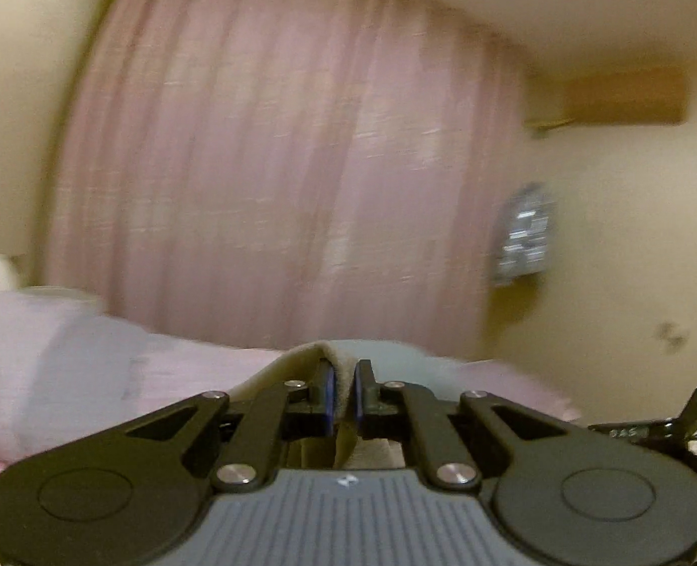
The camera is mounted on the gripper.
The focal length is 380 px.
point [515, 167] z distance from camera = 228.9 cm
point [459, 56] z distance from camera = 196.1 cm
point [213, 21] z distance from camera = 144.2 cm
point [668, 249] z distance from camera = 145.6 cm
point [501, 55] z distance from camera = 207.2 cm
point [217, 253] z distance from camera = 173.7 cm
